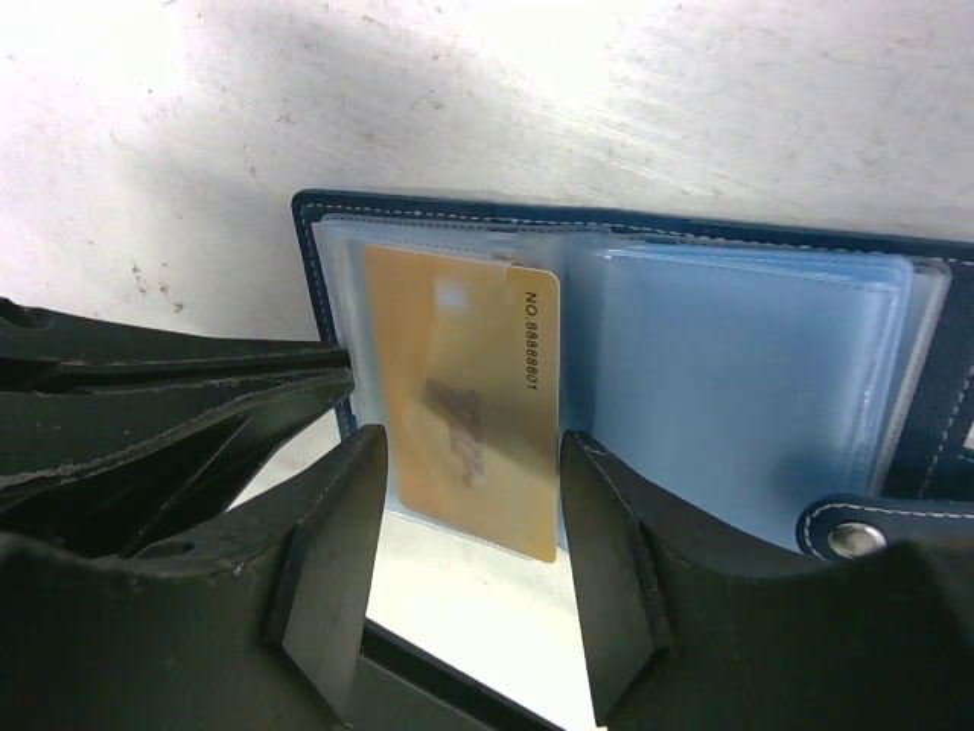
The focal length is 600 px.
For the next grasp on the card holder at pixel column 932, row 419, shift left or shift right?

right

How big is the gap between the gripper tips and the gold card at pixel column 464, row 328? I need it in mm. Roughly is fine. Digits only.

28

